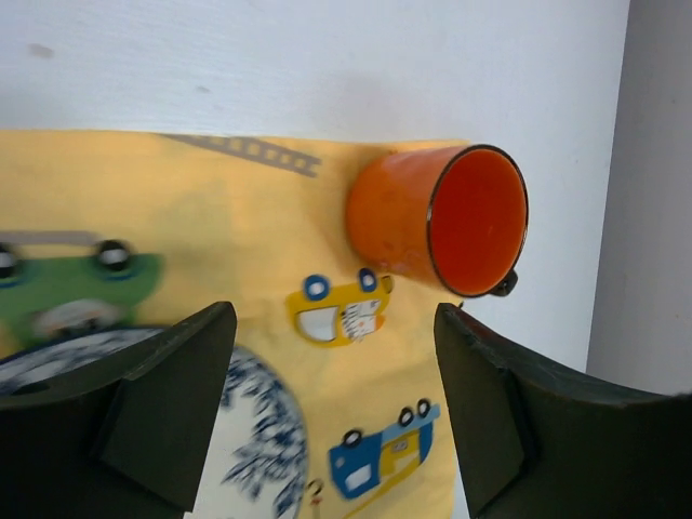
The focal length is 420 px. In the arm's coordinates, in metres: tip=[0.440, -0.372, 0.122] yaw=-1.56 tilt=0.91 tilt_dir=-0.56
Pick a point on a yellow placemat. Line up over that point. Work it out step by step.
Yellow placemat: at (234, 221)
Spot straight below the gripper: (225, 268)
Offset right in the picture ≈ 0.006 m
Offset up in the picture ≈ 0.027 m
Picture right, in the arm's axes = (cos(yaw), sin(yaw)) = (cos(-1.56), sin(-1.56)) = (0.011, -1.000)
Picture up, in the arm's axes = (-sin(yaw), cos(yaw)) = (1.000, 0.011)
Move = offset right * picture right + offset up * picture up = 0.006 * (0.011, -1.000) + 0.027 * (1.000, 0.011) = (0.027, -0.006) m
New position = tip + move = (0.440, -0.372) + (0.027, -0.006) = (0.467, -0.378) m
Distance to move = sqrt(0.027^2 + (-0.006)^2) = 0.028 m
Lined up before moving (within 0.02 m)? 0.028 >= 0.02, so no
